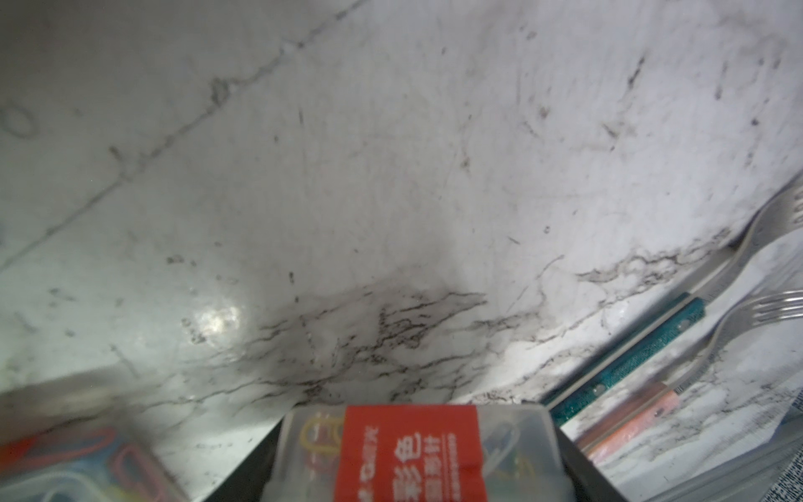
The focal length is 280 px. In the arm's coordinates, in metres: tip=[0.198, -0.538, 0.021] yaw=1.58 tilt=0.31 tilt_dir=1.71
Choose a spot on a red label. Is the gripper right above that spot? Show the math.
Red label: at (386, 464)
Where the gripper would land: (403, 393)
Error right in the picture: about -0.014 m
Error up in the picture: about 0.025 m, after correcting for the viewing angle (in raw pixels, the point is below the landing spot)
Picture right, in the arm's axes = (cos(yaw), sin(yaw)) = (cos(1.58), sin(1.58)) = (-0.009, 1.000)
Picture up, in the arm's axes = (-sin(yaw), cos(yaw)) = (-1.000, -0.009)
Move = error right * picture right + error up * picture up = -0.014 * (-0.009, 1.000) + 0.025 * (-1.000, -0.009) = (-0.025, -0.014) m
New position = tip + move = (0.198, -0.538) + (-0.025, -0.014) = (0.173, -0.552) m
Length of the move = sqrt((-0.025)^2 + (-0.014)^2) = 0.029 m
Lined up (within 0.02 m)? 0.029 >= 0.02, so no
